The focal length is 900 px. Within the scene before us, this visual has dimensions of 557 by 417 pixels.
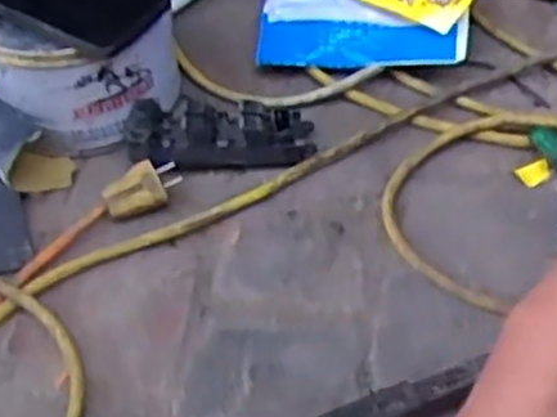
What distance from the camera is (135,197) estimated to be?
0.650 m

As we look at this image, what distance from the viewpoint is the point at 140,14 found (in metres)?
0.636

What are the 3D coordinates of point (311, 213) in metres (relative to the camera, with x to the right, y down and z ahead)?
(0.024, 0.003, 0.653)

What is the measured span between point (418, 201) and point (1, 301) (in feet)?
0.973

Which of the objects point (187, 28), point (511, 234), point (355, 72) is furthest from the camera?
point (187, 28)

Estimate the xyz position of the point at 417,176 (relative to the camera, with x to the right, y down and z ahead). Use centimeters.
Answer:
(10.4, -2.4, 66.8)

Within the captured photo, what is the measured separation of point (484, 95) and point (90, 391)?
374mm

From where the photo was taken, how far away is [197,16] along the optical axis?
0.804 metres

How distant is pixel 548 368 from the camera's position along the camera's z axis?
32.5cm

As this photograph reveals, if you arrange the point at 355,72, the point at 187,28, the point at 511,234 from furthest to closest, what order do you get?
the point at 187,28 > the point at 355,72 > the point at 511,234

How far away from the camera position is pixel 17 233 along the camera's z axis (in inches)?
25.61

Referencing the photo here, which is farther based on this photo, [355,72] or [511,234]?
[355,72]

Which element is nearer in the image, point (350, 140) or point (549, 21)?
point (350, 140)

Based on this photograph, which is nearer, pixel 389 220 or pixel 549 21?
pixel 389 220

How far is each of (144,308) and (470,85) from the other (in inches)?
12.23

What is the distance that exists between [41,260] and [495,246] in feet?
1.037

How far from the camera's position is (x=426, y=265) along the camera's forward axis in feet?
1.992

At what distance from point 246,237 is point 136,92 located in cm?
14.3

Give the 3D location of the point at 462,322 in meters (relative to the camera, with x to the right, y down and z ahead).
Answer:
(0.119, 0.074, 0.577)

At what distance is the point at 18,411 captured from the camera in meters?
0.567

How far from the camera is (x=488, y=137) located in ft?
2.244

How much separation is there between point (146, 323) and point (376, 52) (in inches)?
11.49

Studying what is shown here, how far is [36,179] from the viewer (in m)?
0.681
